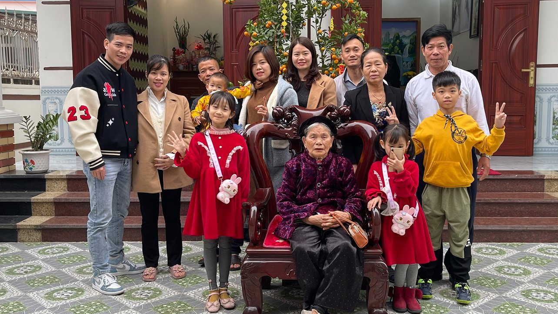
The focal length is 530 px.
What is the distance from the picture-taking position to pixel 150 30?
10058mm

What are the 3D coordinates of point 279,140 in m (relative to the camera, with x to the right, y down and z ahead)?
(0.01, -0.10, 3.34)

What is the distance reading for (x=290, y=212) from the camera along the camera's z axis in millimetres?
2900

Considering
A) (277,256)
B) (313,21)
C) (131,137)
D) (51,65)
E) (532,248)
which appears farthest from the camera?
(51,65)

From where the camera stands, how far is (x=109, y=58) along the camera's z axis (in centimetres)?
330

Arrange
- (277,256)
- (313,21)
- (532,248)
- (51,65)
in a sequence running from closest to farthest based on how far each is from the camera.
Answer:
(277,256) → (532,248) → (313,21) → (51,65)

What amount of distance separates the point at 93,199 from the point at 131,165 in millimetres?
337

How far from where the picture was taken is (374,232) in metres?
2.82

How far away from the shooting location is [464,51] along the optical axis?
9.25 meters

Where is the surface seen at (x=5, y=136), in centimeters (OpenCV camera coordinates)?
(-260, -20, 509)

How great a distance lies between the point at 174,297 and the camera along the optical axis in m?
3.16

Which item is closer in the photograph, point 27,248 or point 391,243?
point 391,243

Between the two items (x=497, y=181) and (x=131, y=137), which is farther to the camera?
(x=497, y=181)

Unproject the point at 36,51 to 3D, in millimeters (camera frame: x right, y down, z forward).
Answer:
(-3844, -1672, 8521)

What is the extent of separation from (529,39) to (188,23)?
6795mm

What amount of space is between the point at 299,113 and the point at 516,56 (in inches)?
167

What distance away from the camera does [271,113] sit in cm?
328

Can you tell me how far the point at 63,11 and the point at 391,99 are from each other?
198 inches

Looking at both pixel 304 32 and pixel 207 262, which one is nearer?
pixel 207 262

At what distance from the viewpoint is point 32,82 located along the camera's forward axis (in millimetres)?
8346

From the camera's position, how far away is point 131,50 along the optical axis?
3.35 meters

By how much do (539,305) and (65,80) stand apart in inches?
234

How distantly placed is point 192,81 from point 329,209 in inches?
296
